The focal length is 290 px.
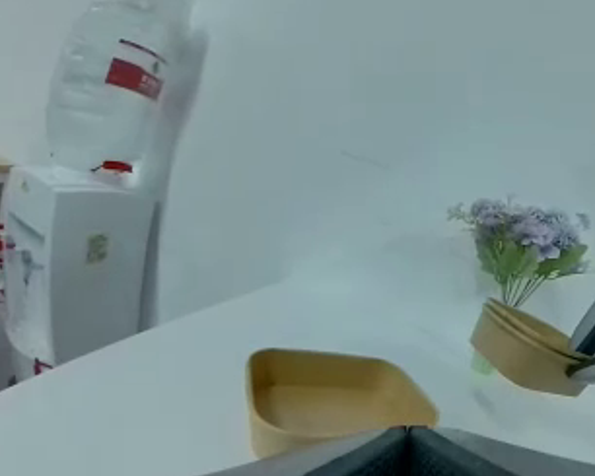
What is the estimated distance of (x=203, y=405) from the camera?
0.241 m

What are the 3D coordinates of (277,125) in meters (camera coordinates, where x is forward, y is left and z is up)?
(0.698, 0.054, 0.258)

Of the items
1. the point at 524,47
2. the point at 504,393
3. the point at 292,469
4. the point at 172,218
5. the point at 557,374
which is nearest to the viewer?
the point at 292,469

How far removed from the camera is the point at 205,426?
217mm

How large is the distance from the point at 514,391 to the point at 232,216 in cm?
71.1

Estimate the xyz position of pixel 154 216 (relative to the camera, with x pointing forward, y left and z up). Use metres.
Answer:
(0.843, 0.394, 0.064)

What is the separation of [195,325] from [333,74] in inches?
22.83

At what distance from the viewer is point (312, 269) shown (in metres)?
0.668

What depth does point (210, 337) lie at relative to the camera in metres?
0.360

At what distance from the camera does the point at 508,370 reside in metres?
0.211

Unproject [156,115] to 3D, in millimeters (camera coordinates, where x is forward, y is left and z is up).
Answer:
(792, 381, 321)

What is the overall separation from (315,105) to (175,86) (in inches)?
16.63

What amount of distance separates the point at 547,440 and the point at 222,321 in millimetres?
474

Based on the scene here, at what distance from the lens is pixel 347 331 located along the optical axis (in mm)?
474

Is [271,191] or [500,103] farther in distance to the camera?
[271,191]

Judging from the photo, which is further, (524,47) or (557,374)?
(524,47)

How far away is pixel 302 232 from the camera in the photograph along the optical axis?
0.675 m

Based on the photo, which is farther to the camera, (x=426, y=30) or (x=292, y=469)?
(x=426, y=30)

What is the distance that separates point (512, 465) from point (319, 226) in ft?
2.016

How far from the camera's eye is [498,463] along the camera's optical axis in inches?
2.12

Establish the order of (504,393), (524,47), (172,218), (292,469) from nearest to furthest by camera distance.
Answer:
(292,469) < (504,393) < (524,47) < (172,218)

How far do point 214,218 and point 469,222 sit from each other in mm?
588

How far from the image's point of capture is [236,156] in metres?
0.740
